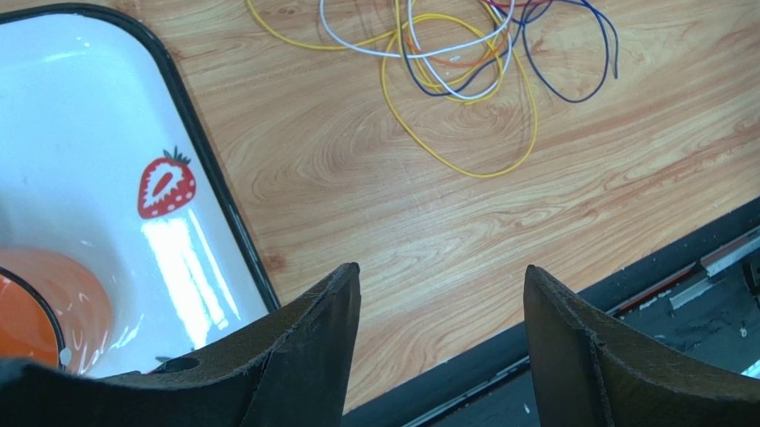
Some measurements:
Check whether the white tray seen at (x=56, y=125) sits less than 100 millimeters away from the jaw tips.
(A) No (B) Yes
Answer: A
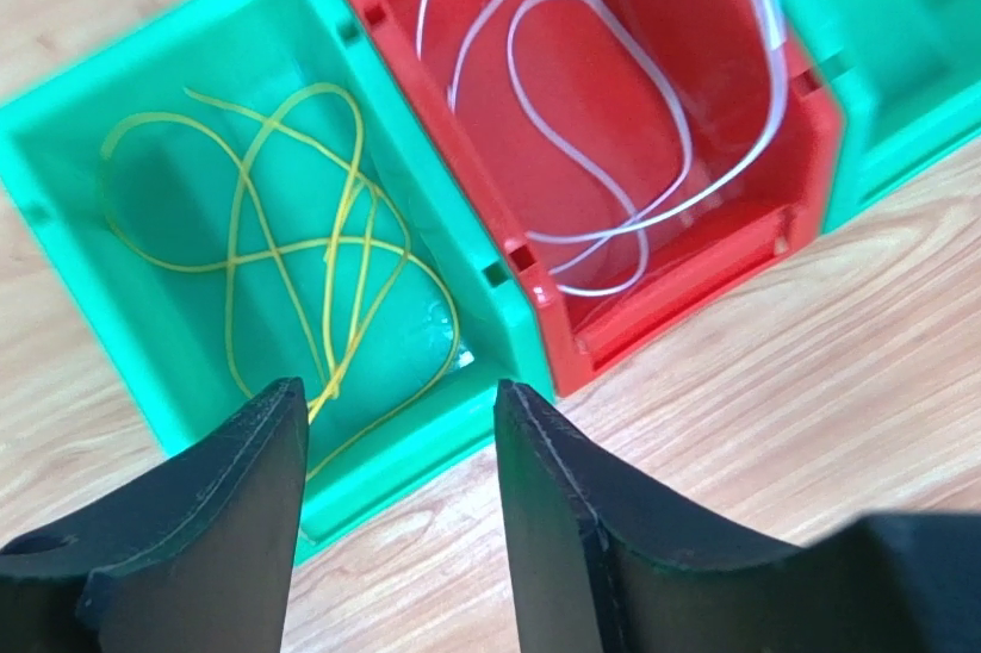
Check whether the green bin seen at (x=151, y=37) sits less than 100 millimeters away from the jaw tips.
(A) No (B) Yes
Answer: A
